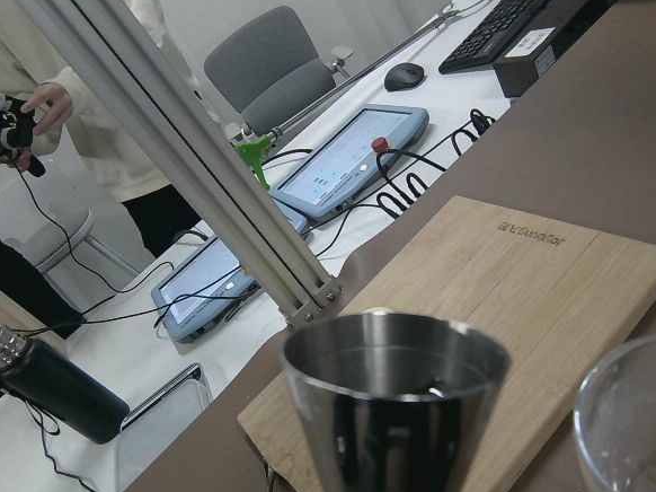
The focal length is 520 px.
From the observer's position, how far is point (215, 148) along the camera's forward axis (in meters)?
0.473

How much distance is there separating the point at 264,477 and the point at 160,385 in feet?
1.410

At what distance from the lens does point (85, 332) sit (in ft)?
3.670

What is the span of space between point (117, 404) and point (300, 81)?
1.633 m

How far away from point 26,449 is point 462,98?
99.9cm

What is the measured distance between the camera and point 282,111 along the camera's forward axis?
7.028 feet

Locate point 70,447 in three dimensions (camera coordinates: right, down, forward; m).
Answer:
(-0.409, 0.320, 0.841)

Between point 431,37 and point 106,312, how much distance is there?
3.299 ft

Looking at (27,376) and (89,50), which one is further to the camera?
(27,376)

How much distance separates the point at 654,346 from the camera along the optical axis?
0.163 meters

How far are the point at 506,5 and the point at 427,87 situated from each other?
0.273 m

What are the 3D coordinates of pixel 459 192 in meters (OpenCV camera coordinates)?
(0.153, -0.063, 0.609)

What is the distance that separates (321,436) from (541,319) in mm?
288

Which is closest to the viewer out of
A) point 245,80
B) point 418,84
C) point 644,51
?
point 644,51

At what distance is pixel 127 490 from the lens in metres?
0.538

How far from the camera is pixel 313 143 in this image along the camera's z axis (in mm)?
1188

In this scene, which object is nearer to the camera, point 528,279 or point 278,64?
point 528,279

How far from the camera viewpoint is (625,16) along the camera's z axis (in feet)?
2.303

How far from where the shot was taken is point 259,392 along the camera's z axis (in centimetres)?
54.0

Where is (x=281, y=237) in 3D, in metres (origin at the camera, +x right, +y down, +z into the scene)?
(-0.047, -0.009, 0.529)

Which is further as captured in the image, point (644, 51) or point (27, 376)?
point (27, 376)

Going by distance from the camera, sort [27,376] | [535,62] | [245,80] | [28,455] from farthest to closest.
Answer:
[245,80], [28,455], [535,62], [27,376]

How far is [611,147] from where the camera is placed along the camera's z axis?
53.0 cm
